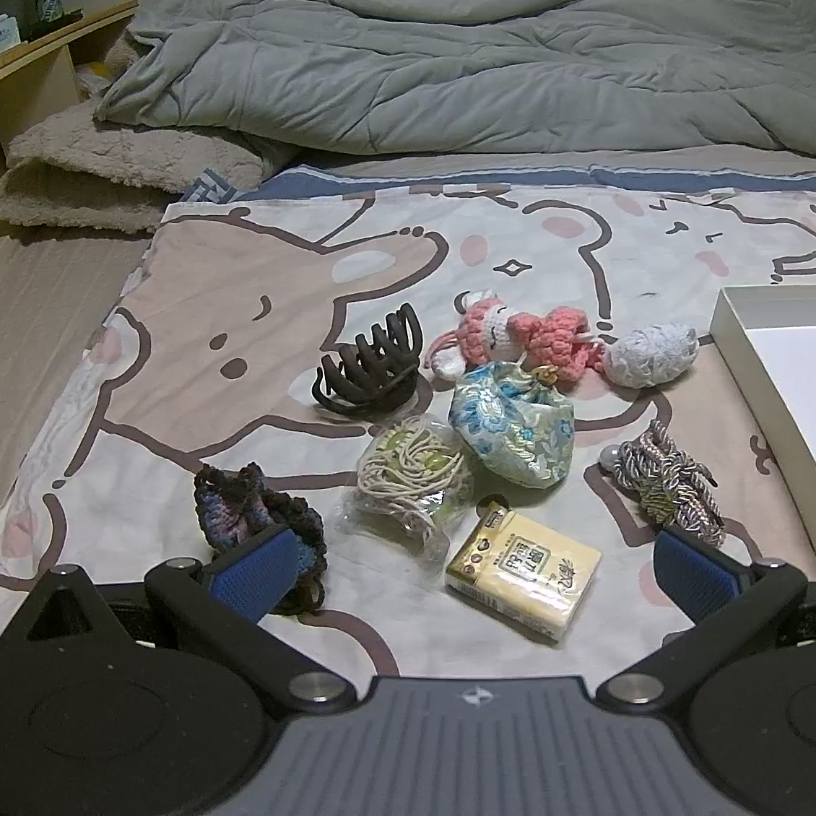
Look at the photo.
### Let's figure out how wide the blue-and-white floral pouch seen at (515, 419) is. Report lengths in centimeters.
Around 9.0 centimeters, I'd say.

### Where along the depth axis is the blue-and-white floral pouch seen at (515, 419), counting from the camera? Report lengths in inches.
I'd estimate 13.0 inches.

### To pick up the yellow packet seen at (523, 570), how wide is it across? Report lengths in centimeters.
Just about 7.2 centimeters.

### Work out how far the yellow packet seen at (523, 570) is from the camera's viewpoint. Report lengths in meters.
Roughly 0.289 meters from the viewpoint.

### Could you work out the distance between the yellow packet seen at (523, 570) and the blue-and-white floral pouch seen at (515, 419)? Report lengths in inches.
roughly 3.6 inches

